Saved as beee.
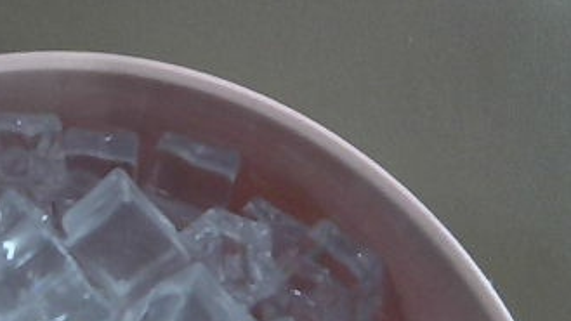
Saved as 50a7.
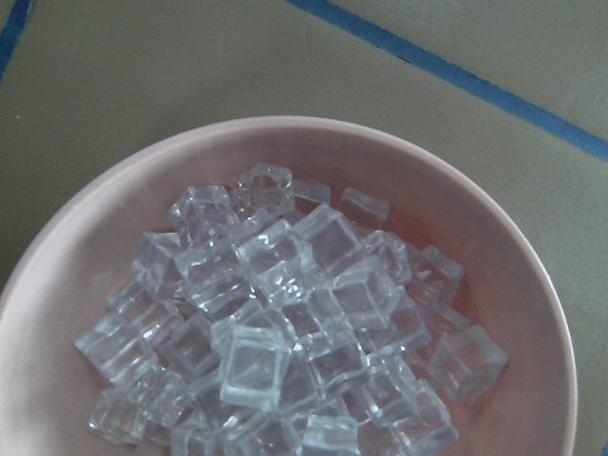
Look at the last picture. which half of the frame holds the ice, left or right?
left
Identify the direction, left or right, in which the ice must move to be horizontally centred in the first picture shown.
right
